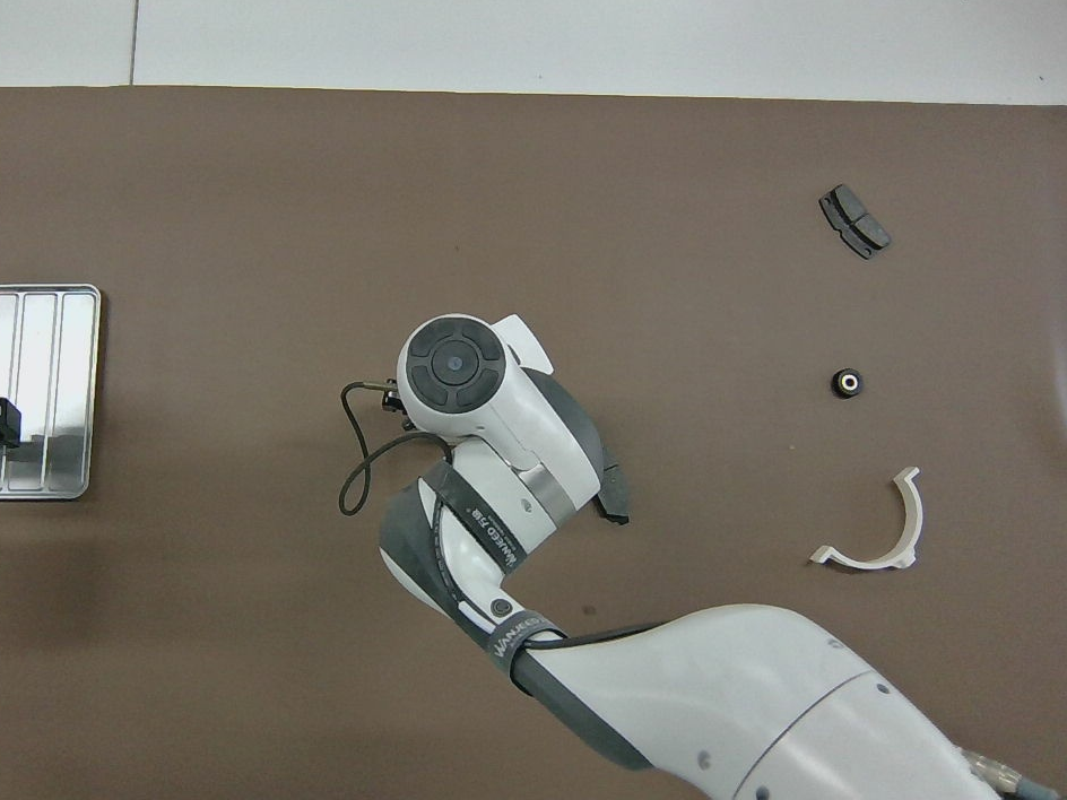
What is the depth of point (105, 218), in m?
0.90
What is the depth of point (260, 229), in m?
0.90
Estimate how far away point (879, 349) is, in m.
0.89
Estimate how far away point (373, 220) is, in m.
0.91
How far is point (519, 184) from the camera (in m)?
0.92
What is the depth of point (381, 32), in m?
0.94
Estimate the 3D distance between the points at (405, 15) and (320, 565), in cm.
66.5
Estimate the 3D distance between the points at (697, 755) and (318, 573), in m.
0.52
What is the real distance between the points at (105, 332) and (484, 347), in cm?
54.5
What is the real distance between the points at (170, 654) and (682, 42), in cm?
92.7
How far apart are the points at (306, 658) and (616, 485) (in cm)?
38.9
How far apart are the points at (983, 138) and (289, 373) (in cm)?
87.1
